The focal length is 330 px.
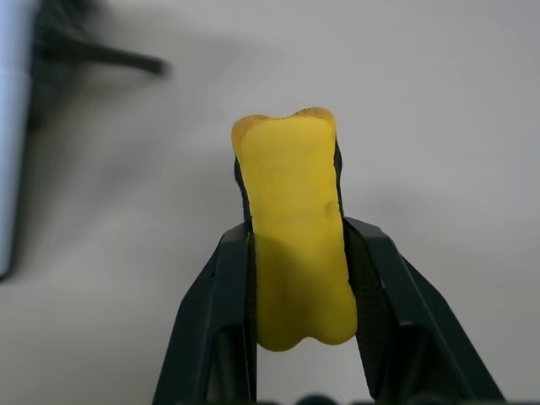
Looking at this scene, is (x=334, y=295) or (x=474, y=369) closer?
(x=474, y=369)

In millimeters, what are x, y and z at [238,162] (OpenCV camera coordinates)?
(-8, -12, 98)

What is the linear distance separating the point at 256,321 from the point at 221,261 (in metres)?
0.016

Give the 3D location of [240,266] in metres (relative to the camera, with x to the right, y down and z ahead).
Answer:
(-0.006, 0.014, 0.074)

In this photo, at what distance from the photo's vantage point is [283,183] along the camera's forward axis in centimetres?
8.9

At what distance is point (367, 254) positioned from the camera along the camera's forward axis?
0.076 metres

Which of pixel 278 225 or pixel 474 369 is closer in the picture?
pixel 474 369

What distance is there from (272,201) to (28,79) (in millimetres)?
158

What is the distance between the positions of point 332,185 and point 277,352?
0.046 m

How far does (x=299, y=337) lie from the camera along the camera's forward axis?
0.083 meters

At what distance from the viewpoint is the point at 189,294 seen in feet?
0.224

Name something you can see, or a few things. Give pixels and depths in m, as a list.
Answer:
- eraser (292, 168): 0.090 m

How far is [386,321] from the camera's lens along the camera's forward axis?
0.064 m

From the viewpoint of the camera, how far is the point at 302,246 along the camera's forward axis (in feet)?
0.278

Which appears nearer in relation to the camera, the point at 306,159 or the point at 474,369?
the point at 474,369

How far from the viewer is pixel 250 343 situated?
0.063m

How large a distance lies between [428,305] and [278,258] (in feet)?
0.117

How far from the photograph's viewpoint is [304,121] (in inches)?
3.68
